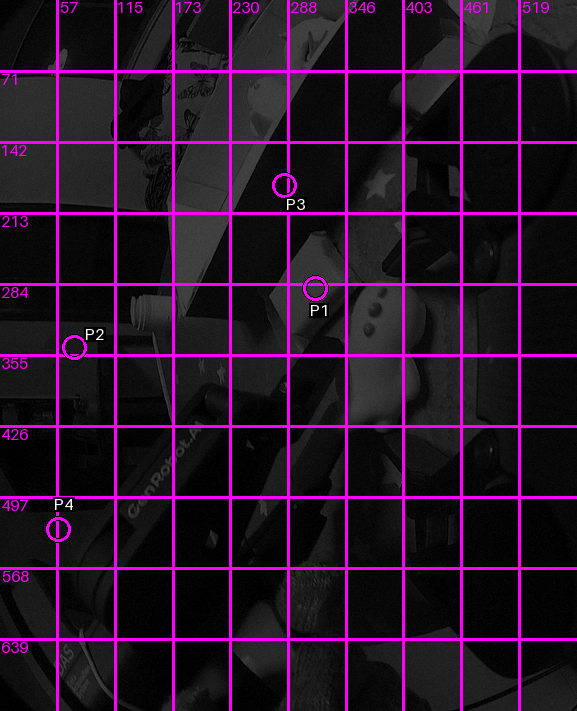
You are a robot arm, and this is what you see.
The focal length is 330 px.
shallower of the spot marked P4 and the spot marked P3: the spot marked P3
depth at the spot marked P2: 2039 millimetres
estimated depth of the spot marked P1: 191 millimetres
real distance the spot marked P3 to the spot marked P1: 63 millimetres
